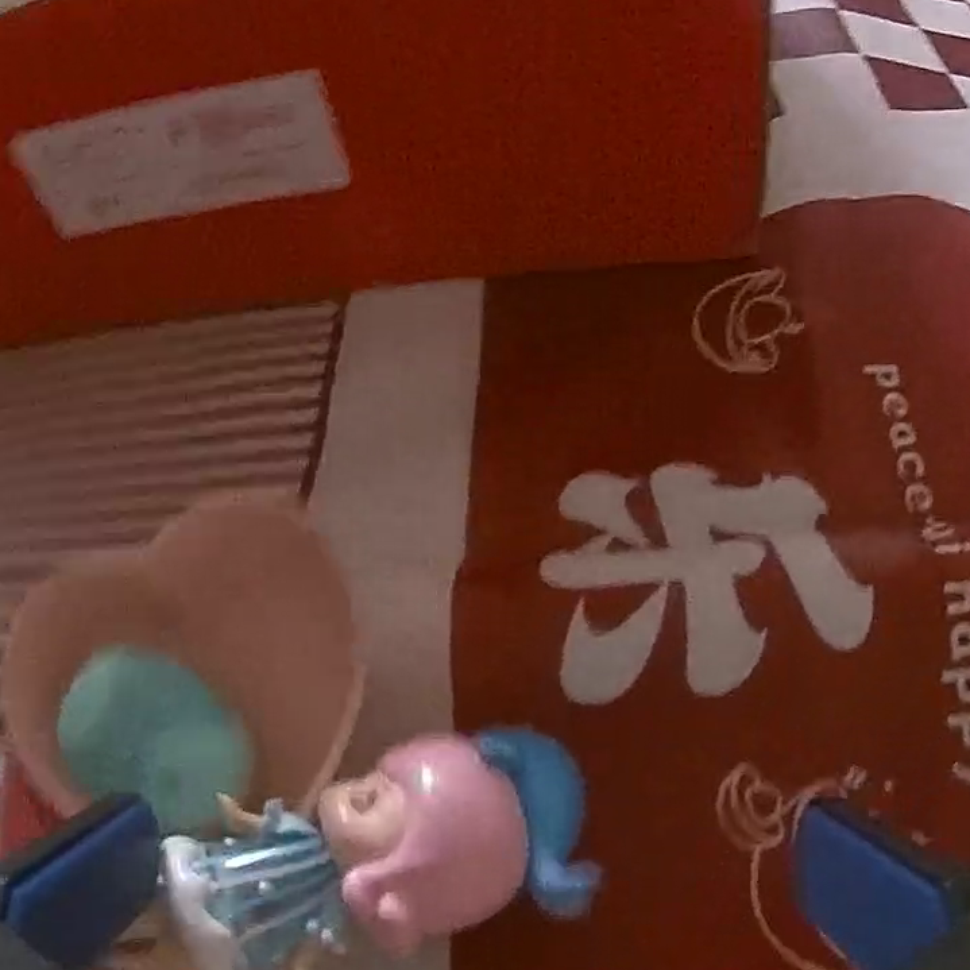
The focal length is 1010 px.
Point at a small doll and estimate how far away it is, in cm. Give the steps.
Pixel: (422, 846)
Opposite edges: (357, 779), (403, 956)
Span in the image = sqrt((403 - 357)^2 + (956 - 779)^2) = 183 px
Physical span ≈ 2.7 cm
Distance from the camera = focal length * physical span / span in the image = 1010 * 2.7 / 183 = 14.9 cm
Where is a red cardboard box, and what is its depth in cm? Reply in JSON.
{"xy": [408, 12], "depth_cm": 19.0}
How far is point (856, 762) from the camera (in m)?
0.175
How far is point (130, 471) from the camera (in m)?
0.246
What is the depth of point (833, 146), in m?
0.268
